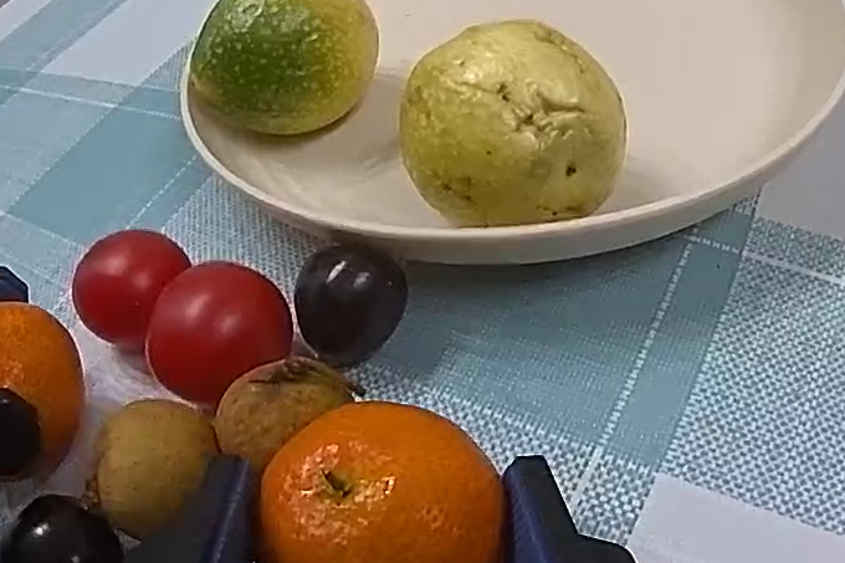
<question>As the camera sees it, how much left or right, up or down, and forward or back does the green-yellow fruit at pixel (286, 51) need to travel to get to the yellow guava at pixel (512, 126)?</question>
<answer>right by 5.0 centimeters, down by 3.2 centimeters and back by 5.1 centimeters</answer>
<question>Is the yellow guava at pixel (512, 126) less broad than 3 centimeters? (yes/no)</question>
<answer>no</answer>
